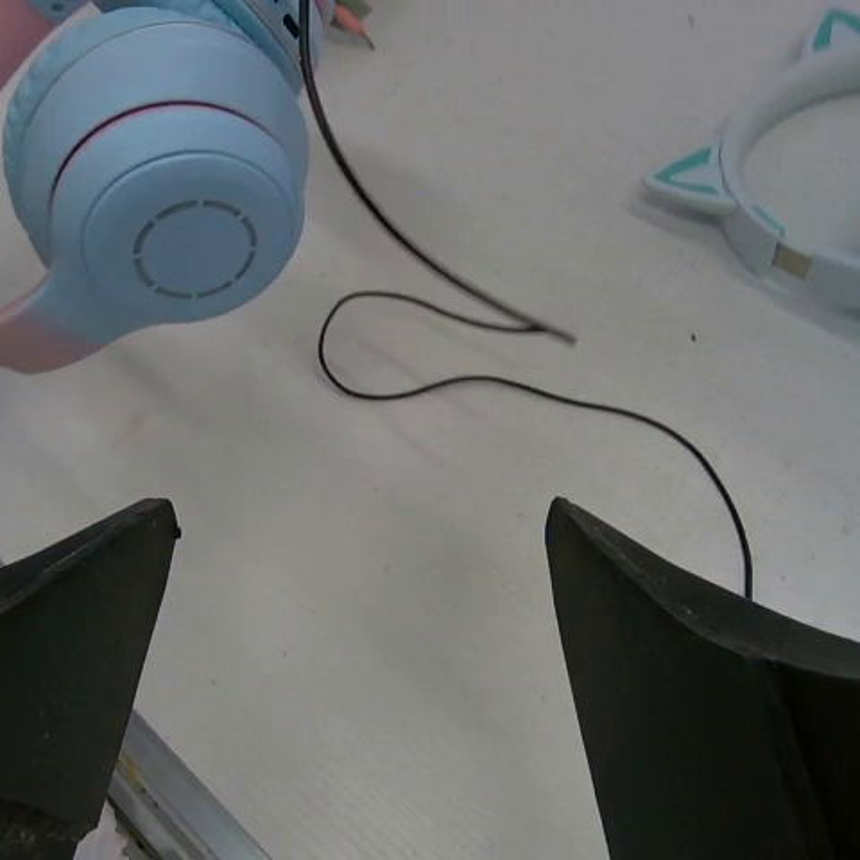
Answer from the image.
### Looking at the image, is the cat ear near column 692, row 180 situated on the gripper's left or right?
Right.

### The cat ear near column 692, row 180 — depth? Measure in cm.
37.6 cm.

